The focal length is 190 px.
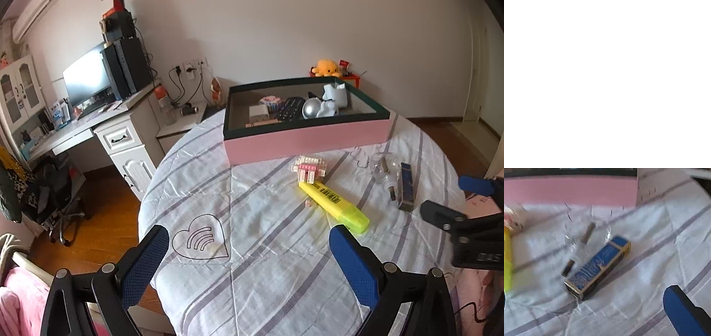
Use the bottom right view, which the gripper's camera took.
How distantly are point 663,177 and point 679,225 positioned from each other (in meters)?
0.128

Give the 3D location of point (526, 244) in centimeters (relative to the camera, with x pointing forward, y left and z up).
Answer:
(21.1, 9.5, 0.7)

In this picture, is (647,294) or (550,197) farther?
(550,197)

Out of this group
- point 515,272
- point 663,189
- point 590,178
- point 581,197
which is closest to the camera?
point 515,272

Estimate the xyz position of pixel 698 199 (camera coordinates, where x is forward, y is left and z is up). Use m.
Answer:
(0.276, -0.151, 0.081)

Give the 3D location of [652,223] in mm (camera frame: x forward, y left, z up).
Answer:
(235, -58, 35)

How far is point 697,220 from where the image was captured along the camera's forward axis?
9.44 inches

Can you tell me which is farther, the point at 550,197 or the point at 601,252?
the point at 550,197

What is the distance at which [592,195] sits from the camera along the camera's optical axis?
0.249 m

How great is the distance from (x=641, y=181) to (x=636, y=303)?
21.9 cm

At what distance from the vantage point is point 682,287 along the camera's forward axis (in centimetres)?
17.6

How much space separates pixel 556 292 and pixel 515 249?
80 mm

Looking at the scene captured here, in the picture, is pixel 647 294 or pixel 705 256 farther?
pixel 705 256

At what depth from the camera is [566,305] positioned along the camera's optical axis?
0.163 m

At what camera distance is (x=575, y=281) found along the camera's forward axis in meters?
0.169

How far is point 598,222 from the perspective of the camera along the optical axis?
0.778 ft

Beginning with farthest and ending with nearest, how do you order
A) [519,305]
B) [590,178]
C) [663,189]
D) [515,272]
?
1. [663,189]
2. [590,178]
3. [515,272]
4. [519,305]

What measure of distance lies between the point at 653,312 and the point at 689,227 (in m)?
0.129

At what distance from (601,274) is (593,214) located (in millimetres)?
103

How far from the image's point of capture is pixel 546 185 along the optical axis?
0.787ft

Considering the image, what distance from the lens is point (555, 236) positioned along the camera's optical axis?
0.220 m

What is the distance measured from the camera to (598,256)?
0.185 metres

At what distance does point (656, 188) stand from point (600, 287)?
197 mm
